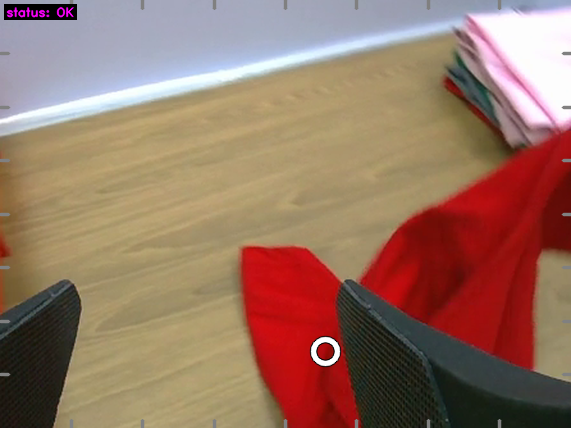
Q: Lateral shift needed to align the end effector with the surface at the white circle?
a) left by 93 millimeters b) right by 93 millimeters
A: b)
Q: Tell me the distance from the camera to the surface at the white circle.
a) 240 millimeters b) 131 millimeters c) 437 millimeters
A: c)
